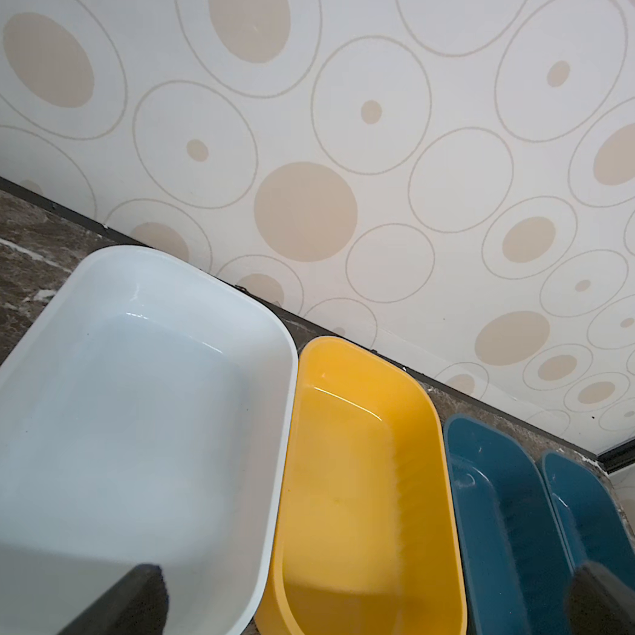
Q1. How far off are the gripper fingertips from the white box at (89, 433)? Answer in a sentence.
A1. The white box lies roughly 261 mm from the fingertips.

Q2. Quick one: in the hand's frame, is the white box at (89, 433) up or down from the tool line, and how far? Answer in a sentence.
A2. For the arm to point straight at the white box at (89, 433), its up/down shift in the gripper's own frame is 81 mm down.

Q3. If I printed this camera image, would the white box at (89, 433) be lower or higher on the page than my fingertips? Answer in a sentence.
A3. The white box at (89, 433) is higher in the camera image.

